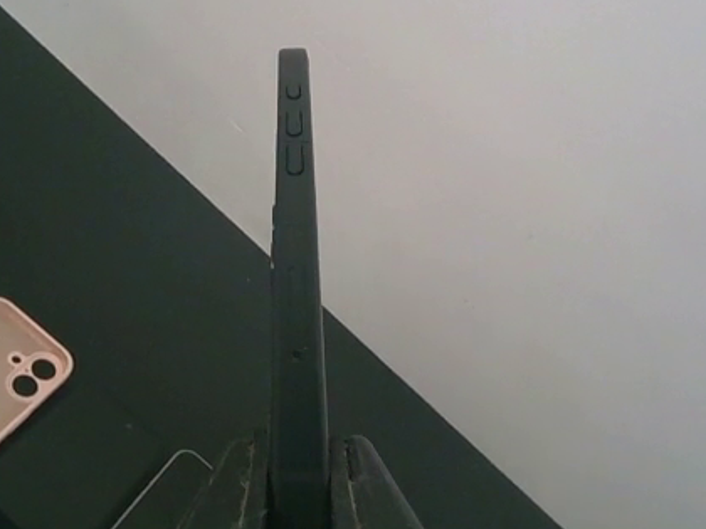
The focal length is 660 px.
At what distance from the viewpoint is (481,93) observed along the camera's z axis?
48.2cm

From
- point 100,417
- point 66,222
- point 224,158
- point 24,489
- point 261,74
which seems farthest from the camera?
point 224,158

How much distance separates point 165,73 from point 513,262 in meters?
0.34

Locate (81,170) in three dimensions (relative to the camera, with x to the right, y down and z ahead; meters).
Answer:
(-0.232, -0.080, 0.537)

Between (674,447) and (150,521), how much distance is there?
1.333ft

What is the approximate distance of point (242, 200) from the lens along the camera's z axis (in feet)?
1.98

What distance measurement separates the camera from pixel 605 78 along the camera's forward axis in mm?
449

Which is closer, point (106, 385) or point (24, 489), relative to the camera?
point (24, 489)

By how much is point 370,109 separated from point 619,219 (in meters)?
0.20

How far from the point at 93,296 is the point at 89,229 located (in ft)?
0.21

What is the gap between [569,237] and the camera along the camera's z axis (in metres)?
0.51

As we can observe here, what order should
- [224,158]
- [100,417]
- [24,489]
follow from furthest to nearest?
[224,158]
[100,417]
[24,489]

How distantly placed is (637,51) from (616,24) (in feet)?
0.07

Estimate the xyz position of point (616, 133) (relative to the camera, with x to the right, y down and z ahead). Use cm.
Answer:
(17.6, -8.9, 46.2)

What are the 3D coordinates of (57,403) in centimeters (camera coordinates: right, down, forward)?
(-18.6, 8.8, 39.9)

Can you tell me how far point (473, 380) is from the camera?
593 millimetres

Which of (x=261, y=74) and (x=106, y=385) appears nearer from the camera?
(x=106, y=385)

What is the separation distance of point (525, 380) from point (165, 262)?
0.32 m

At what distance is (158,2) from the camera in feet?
1.78

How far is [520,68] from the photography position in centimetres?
46.5

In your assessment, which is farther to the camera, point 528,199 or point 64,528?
point 528,199

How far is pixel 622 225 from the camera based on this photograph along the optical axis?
48.8 cm

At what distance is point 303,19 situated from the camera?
505 mm
